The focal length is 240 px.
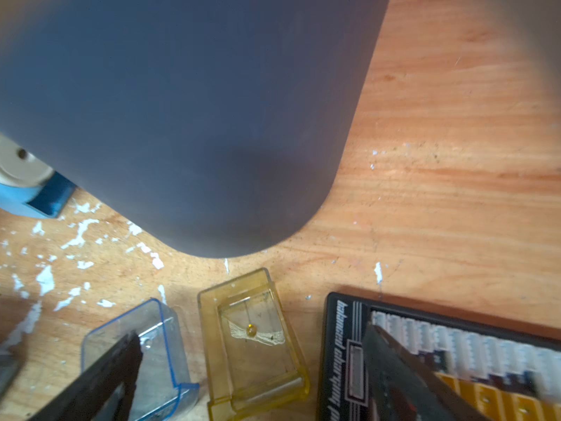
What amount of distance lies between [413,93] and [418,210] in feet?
0.397

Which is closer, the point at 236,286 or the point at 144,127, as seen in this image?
the point at 144,127

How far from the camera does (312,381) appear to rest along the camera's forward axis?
0.449ft

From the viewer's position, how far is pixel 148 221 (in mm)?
121

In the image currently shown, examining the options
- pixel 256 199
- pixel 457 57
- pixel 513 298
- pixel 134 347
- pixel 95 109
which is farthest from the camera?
pixel 457 57

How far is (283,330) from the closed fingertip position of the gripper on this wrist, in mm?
56

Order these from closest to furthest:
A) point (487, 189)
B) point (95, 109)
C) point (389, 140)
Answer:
point (95, 109)
point (487, 189)
point (389, 140)

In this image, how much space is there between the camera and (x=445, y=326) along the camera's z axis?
0.133 m

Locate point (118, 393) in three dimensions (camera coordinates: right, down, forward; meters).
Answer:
(-0.057, 0.059, 0.077)

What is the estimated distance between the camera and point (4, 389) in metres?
0.137

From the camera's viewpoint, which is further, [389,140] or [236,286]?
[389,140]

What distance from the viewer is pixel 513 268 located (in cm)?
16.0

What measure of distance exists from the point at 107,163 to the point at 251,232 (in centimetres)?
8.4

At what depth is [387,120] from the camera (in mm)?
225

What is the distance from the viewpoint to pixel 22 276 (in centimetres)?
17.6

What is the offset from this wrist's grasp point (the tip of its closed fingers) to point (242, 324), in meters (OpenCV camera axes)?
(-0.015, 0.020, 0.056)

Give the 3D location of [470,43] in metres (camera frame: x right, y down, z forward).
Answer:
(0.193, -0.161, 0.264)

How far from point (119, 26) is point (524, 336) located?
0.642 ft

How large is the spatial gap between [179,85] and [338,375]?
13.5cm

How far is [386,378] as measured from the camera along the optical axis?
90 mm

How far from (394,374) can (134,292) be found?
6.64 inches

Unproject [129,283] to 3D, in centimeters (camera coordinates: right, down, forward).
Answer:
(-11.6, 5.2, 16.9)

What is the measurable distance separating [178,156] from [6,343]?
214 millimetres

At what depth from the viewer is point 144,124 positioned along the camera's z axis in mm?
65

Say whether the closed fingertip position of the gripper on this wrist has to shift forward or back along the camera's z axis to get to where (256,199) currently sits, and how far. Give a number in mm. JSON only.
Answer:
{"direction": "forward", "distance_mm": 19}

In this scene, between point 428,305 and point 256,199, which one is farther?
point 428,305

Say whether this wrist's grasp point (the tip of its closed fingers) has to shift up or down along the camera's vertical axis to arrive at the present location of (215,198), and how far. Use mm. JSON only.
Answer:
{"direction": "up", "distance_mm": 54}
